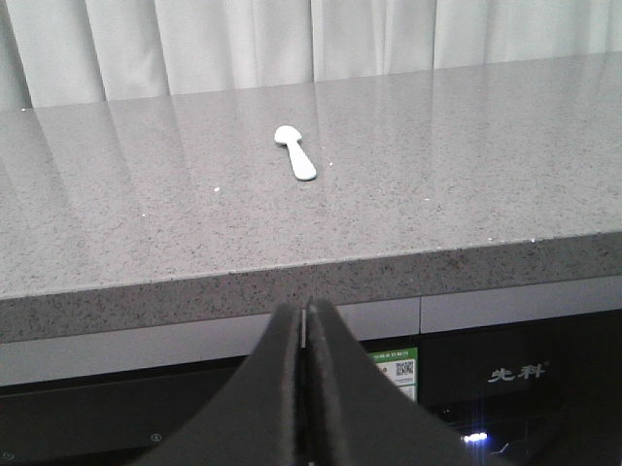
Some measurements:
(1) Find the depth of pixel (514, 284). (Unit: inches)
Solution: 14.8 in
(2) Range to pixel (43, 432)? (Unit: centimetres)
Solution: 40.9 cm
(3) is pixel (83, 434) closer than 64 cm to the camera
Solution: Yes
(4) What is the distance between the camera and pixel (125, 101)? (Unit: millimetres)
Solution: 889 mm
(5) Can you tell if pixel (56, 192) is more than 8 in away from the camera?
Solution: Yes
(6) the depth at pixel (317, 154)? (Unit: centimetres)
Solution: 54.7 cm
